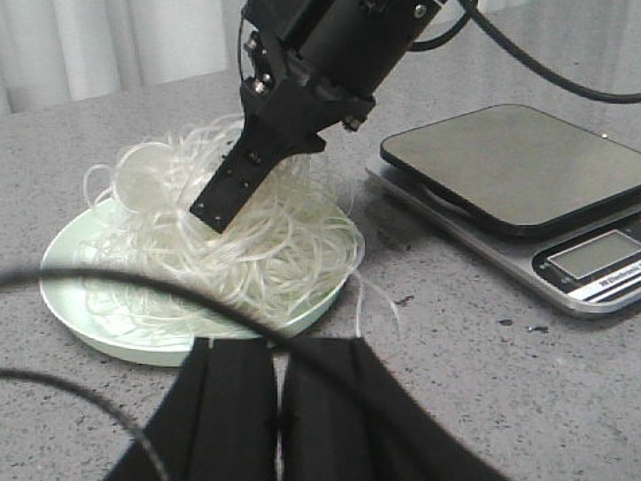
In three-dimensional space, how far apart are the point at (x=128, y=322) and the point at (x=163, y=31) (millimetres)? Tell me briefly.
427 mm

Estimate the true distance between the point at (x=542, y=454) and the point at (x=462, y=441). [millimetres] Answer in a sentence.
The distance is about 32 mm.

Say the depth of the point at (x=128, y=322). [millimetres] Tell me briefly.
Estimated at 353 mm.

